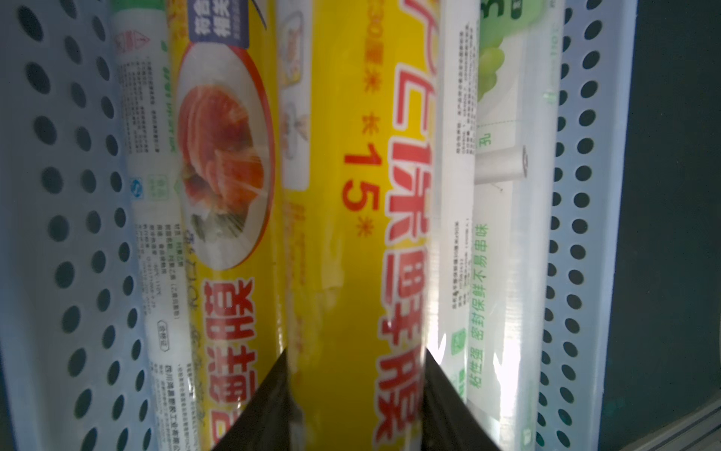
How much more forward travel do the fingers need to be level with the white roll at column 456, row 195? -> 0.031 metres
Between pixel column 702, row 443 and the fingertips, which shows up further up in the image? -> The fingertips
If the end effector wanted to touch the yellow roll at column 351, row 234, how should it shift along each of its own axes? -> Left 0.001 metres, up 0.058 metres, back 0.010 metres
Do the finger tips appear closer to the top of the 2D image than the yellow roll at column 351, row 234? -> No
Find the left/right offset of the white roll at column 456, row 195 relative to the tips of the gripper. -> Right 0.039 metres
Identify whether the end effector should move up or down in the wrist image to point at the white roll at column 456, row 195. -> Up
